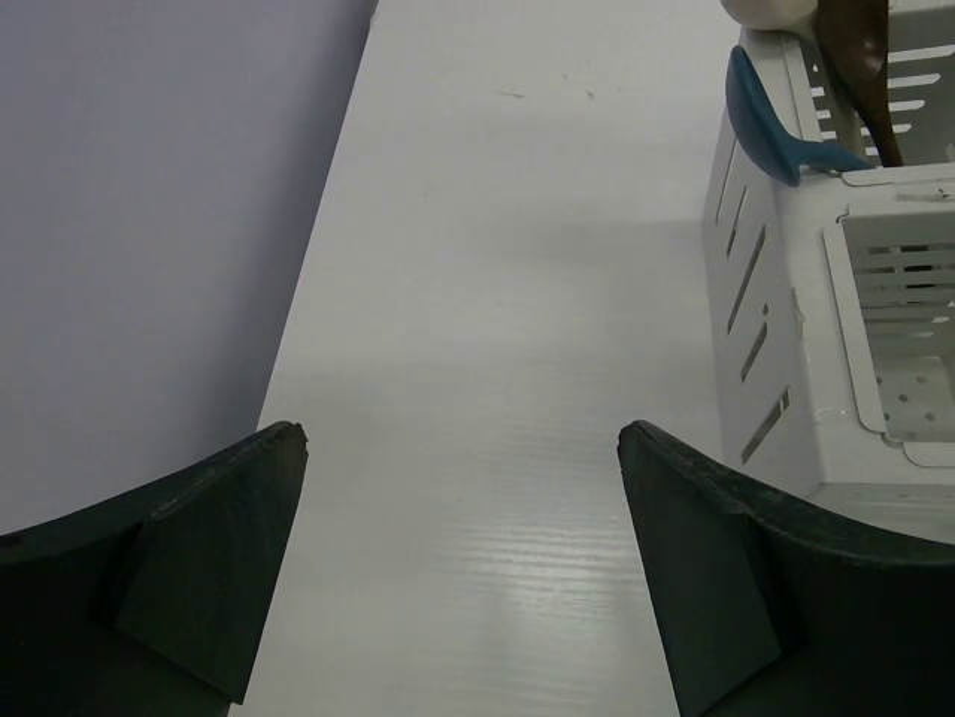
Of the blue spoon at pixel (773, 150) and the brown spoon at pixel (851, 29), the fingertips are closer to the blue spoon.
